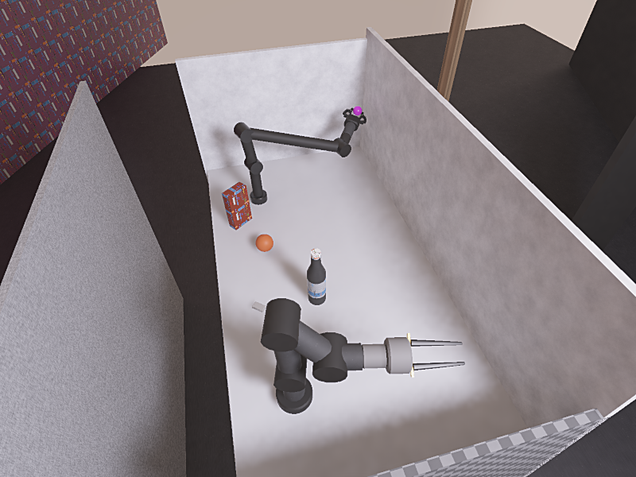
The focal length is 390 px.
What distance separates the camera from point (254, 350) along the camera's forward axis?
1195 millimetres

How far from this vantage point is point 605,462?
1794 millimetres

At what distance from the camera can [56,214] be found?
1049mm

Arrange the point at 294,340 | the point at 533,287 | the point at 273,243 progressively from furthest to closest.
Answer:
1. the point at 273,243
2. the point at 533,287
3. the point at 294,340

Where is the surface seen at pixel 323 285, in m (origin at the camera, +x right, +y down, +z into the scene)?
(0.016, 0.147, 1.239)

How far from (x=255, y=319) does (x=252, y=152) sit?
24.88 inches

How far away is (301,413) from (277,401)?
0.235ft

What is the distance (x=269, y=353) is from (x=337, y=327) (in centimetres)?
22.5

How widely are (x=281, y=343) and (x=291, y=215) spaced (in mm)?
869

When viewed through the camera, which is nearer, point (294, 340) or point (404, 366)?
point (294, 340)

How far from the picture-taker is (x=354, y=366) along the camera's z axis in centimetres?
85.6

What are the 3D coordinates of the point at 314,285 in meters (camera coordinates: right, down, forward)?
(-0.011, 0.145, 1.226)

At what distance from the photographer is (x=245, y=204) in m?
1.529

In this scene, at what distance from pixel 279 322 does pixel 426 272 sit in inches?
30.01

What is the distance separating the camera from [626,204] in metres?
2.183

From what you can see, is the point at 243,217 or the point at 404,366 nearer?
the point at 404,366

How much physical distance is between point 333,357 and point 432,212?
0.692 m

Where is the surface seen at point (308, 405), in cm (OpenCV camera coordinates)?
(-2.7, 44.8, 105.7)

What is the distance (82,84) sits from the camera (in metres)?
1.445

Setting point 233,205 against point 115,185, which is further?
point 115,185

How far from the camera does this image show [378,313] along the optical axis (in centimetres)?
127.8

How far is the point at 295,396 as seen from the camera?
3.365 ft

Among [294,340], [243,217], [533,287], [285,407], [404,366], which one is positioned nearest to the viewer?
[294,340]
